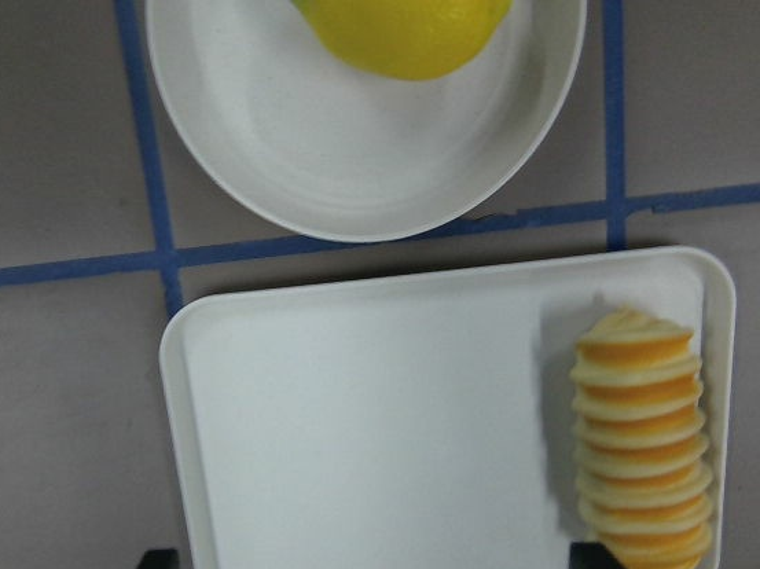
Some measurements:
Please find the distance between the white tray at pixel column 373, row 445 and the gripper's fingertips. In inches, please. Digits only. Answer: 8.2
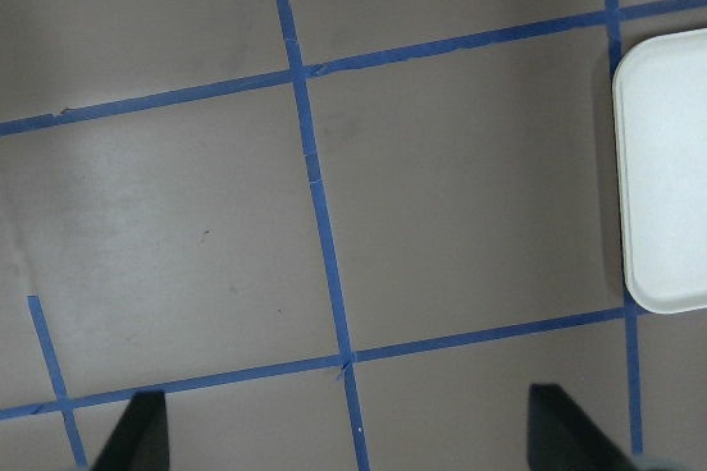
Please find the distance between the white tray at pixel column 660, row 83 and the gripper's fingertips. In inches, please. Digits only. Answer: 16.3
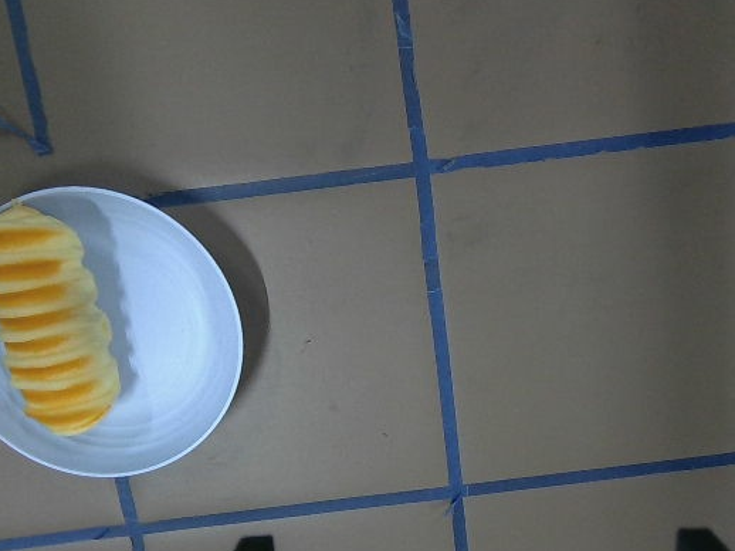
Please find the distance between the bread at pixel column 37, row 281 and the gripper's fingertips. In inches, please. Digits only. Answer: 14.1
